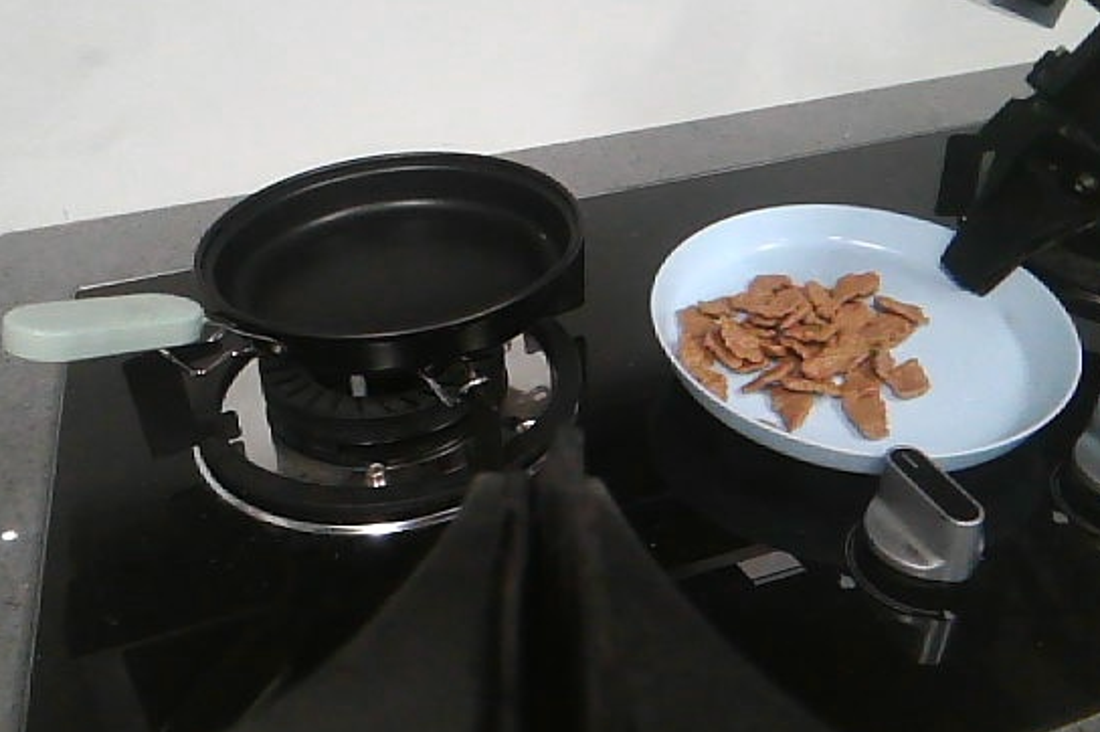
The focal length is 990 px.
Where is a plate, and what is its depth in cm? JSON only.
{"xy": [997, 350], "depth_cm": 46.5}
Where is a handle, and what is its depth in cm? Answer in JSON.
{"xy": [71, 330], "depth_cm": 33.3}
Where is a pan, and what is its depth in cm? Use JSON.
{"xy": [409, 263], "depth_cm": 45.9}
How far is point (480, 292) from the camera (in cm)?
42.6
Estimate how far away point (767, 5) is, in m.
0.73
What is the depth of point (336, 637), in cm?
35.4
